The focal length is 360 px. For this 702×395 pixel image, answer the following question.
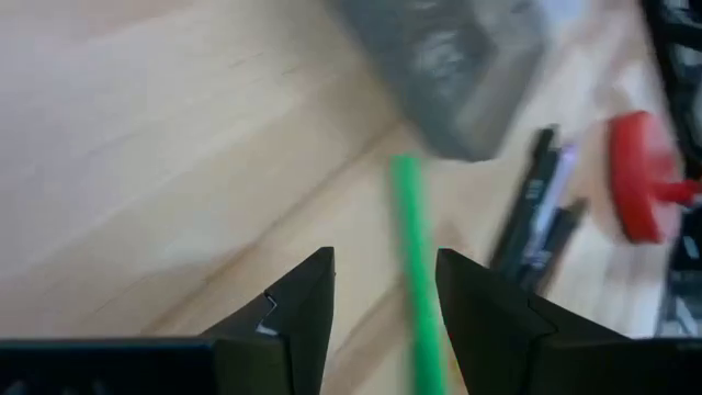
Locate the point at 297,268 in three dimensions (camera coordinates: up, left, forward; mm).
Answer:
(-17, 14, 89)

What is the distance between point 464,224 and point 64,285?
0.548 ft

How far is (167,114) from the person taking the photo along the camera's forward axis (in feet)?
0.353

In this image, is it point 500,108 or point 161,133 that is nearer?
point 161,133

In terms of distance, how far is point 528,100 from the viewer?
247 millimetres

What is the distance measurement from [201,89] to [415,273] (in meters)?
0.115

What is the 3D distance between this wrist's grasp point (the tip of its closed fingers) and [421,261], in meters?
0.061

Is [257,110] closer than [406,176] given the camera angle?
Yes

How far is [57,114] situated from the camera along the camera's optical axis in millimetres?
92

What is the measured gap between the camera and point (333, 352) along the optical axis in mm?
135

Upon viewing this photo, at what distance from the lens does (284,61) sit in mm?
134

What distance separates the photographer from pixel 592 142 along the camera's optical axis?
1.036 ft

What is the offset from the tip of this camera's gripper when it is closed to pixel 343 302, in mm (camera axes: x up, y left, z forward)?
(-21, 14, 30)

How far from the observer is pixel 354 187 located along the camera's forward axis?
148 mm

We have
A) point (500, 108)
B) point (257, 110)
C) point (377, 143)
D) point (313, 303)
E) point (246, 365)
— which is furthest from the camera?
point (500, 108)

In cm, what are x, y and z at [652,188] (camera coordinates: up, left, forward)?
(1.3, -28.4, 33.4)

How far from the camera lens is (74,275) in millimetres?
90

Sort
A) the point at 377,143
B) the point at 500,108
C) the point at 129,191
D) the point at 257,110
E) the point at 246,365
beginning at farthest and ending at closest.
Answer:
the point at 500,108 > the point at 377,143 > the point at 257,110 > the point at 129,191 > the point at 246,365

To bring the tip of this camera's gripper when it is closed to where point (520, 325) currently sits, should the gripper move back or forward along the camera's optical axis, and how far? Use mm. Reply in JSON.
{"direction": "back", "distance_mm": 47}

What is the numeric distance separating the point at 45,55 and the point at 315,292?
0.306 feet

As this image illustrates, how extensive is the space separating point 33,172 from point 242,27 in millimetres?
78

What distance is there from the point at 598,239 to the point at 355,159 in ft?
0.859

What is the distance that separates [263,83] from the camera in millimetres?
128

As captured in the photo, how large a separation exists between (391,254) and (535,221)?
0.127 m

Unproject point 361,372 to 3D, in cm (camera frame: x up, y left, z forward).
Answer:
(-6.8, -0.3, 14.1)

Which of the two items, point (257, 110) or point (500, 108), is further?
point (500, 108)

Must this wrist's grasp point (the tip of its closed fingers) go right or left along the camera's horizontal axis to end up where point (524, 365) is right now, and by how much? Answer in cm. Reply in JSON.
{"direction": "right", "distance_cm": 1.9}
